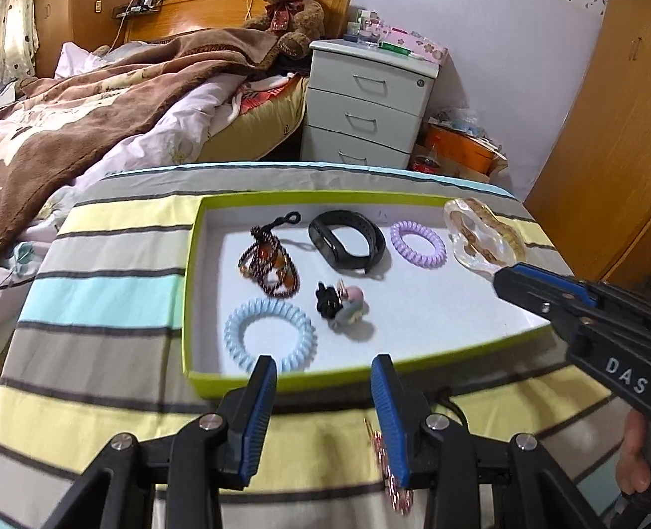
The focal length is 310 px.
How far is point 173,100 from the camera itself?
1.822 feet

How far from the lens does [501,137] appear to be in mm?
1144

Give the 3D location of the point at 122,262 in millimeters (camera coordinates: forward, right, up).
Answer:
(209, -163, 4)

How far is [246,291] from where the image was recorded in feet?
0.678

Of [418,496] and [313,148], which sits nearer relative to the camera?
[418,496]

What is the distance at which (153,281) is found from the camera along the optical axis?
20.2 centimetres

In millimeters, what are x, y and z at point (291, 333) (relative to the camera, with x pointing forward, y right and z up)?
(189, -22, -44)

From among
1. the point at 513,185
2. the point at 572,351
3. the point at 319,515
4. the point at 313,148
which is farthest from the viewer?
the point at 513,185

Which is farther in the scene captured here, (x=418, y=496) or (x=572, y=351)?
(x=418, y=496)

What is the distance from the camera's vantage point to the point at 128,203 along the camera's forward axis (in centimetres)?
25.8

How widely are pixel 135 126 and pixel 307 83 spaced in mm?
601

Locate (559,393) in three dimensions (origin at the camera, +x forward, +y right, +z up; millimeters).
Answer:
(183, 196, -103)

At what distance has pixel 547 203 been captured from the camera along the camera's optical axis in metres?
1.007

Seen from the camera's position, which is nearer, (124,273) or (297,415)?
(297,415)

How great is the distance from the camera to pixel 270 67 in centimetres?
87.2

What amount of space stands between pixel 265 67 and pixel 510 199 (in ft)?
2.810

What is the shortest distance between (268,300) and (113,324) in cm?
11.3

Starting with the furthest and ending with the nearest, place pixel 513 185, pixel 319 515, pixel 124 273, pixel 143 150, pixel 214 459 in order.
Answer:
pixel 513 185, pixel 143 150, pixel 124 273, pixel 319 515, pixel 214 459

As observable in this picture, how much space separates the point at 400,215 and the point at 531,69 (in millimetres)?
1291

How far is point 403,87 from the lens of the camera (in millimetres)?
795

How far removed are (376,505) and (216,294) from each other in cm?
16.8

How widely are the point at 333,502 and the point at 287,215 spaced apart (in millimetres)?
194

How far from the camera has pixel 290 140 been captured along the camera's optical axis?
1.076 meters
